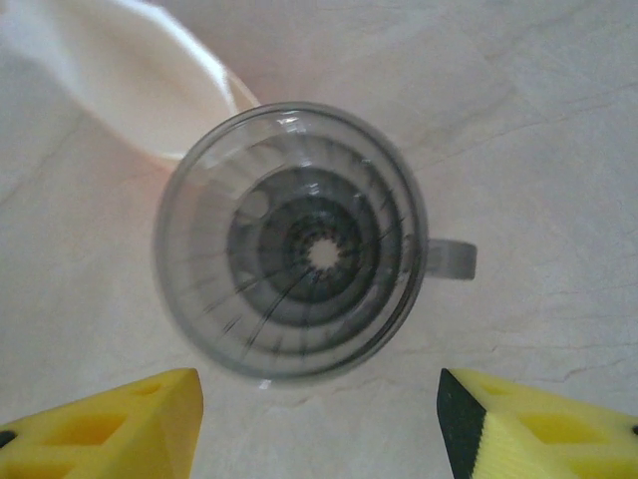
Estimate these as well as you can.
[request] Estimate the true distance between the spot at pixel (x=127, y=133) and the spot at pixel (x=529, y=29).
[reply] ~22.0 centimeters
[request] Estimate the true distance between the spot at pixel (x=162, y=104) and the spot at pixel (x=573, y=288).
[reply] ~24.3 centimeters
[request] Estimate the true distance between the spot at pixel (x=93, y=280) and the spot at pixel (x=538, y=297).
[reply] ~26.6 centimeters
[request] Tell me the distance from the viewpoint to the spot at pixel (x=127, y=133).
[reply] Around 19.0 centimeters.
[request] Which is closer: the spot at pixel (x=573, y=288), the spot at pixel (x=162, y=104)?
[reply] That would be the spot at pixel (x=573, y=288).
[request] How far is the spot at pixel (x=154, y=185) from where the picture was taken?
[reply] Close to 25.3 centimeters.
